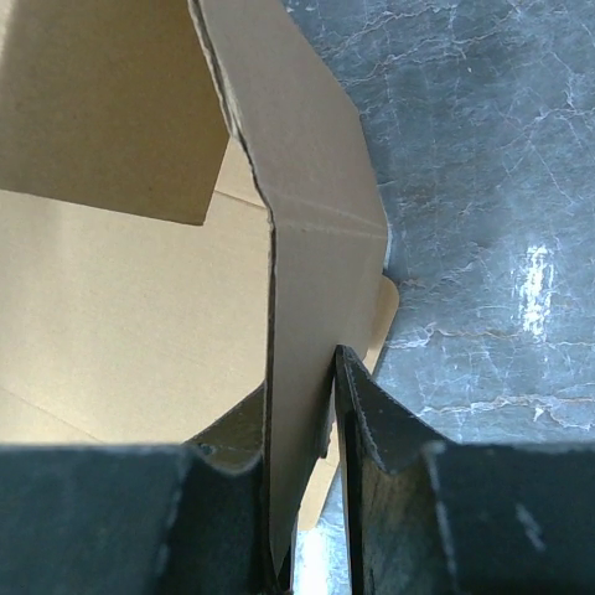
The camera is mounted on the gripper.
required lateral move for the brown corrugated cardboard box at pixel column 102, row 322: left
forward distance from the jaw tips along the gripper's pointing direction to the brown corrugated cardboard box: 104 millimeters
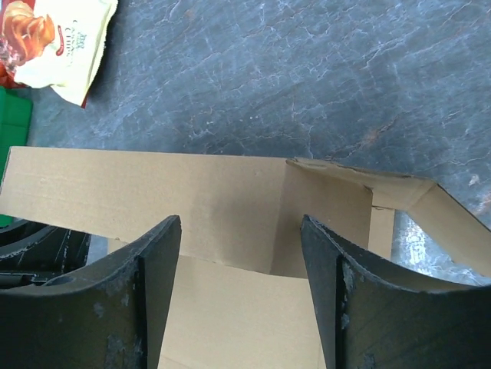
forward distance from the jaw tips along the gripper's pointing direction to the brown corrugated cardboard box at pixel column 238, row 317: 27 millimeters
